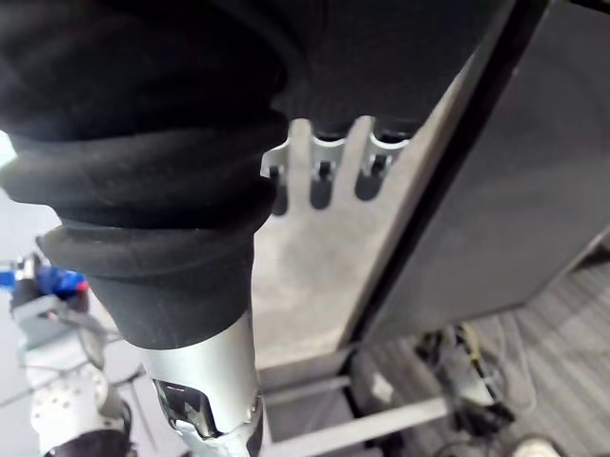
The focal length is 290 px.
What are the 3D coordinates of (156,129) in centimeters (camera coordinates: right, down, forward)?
(-2.4, -1.9, 4.9)

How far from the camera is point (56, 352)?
1.012 feet

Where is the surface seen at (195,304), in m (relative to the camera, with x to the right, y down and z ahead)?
(-0.026, 0.017, 0.073)

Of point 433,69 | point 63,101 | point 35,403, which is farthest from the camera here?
point 35,403

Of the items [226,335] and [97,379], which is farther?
[97,379]

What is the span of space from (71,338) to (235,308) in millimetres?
351

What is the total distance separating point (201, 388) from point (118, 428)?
0.963 ft

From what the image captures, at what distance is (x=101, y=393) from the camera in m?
0.296

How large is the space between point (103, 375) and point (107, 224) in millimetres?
354

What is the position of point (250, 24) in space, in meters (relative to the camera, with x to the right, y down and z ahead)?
(-0.008, -0.037, 0.049)

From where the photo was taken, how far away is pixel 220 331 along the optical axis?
0.273ft

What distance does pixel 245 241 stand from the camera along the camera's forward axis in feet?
0.230

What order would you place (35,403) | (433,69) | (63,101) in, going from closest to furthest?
(63,101), (433,69), (35,403)

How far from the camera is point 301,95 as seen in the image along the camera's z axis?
0.071m

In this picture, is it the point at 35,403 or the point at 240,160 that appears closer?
the point at 240,160

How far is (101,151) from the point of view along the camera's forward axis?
0.047 metres

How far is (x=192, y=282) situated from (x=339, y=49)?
0.063 meters

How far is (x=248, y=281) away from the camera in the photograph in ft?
0.276

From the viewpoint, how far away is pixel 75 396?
0.949 feet

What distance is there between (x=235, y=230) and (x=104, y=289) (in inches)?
1.32

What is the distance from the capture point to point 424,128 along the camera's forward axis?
7.27 inches

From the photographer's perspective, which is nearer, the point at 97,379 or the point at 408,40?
the point at 408,40

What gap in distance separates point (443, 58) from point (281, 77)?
38mm
